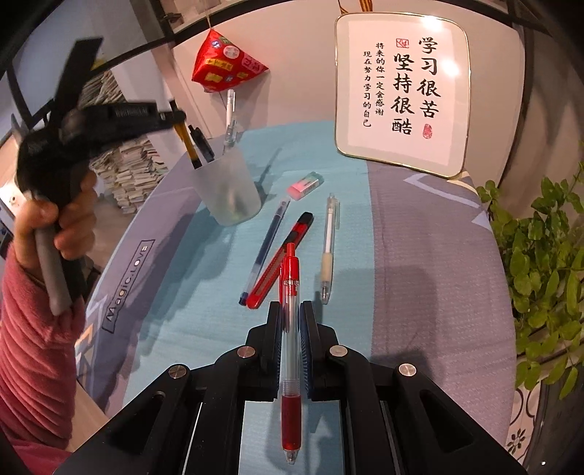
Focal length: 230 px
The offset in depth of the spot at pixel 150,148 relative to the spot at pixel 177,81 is 337 mm.
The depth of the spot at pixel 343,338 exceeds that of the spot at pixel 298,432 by 87 mm.
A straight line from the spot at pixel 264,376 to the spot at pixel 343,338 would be 117 mm long.
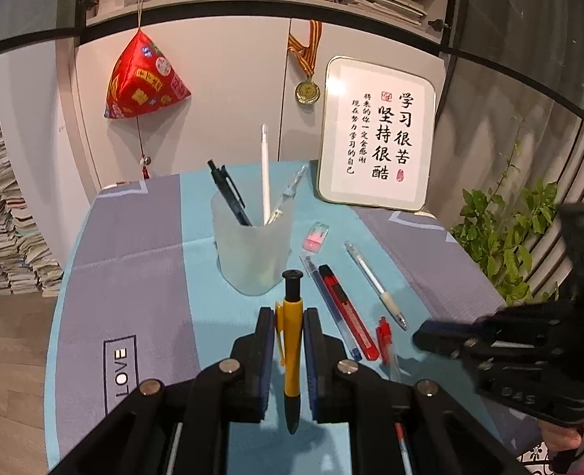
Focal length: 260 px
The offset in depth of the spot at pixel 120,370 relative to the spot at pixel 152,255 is -108 mm.
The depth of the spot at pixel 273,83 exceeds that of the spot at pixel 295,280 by 430 mm.
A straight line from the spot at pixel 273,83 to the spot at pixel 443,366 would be 644 mm long.
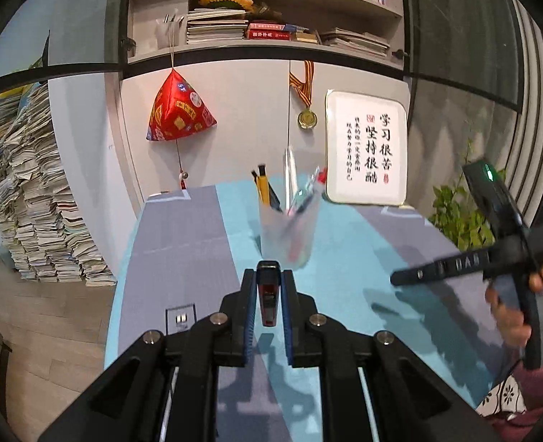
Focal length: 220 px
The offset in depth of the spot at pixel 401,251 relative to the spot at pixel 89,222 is -269 mm.
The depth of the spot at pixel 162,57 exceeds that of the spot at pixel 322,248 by 117 mm.
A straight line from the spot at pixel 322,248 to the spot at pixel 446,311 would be 219 mm long.
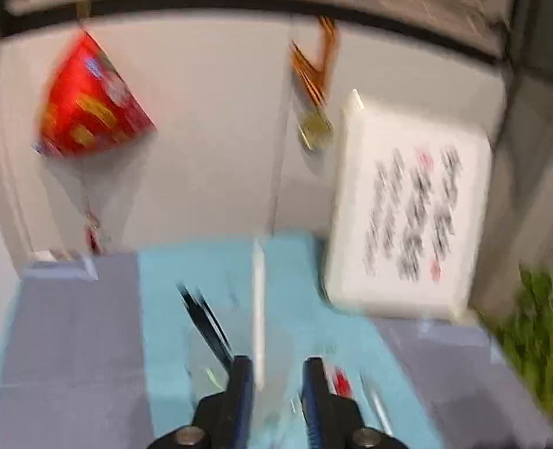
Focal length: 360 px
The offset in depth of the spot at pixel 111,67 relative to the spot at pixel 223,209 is -240 mm.
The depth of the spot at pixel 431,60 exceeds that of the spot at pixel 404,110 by 242 mm.
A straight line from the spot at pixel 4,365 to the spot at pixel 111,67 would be 422 mm long.
